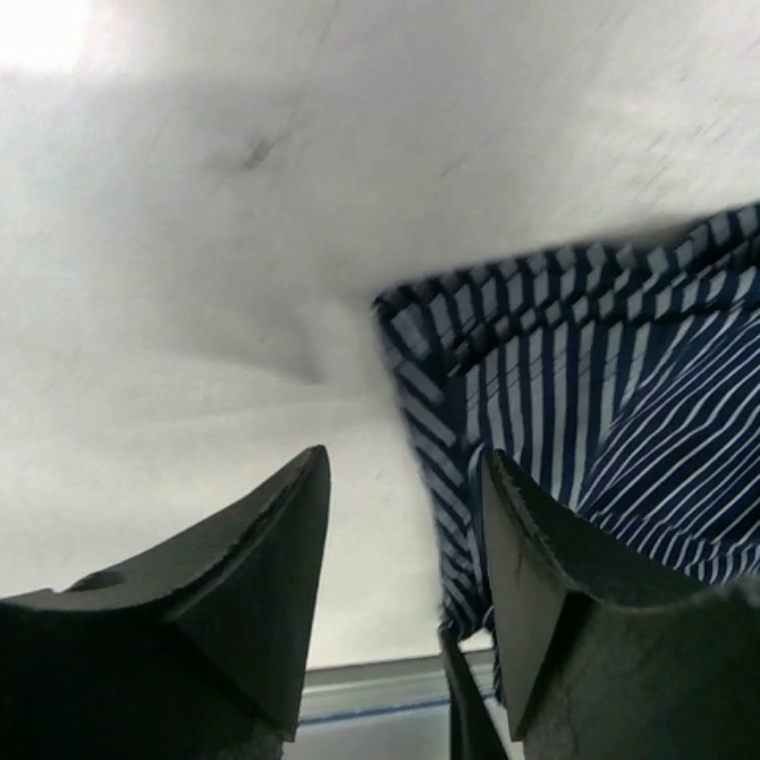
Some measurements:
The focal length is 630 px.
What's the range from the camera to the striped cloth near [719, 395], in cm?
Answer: 18.6 cm
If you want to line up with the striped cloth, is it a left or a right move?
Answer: right
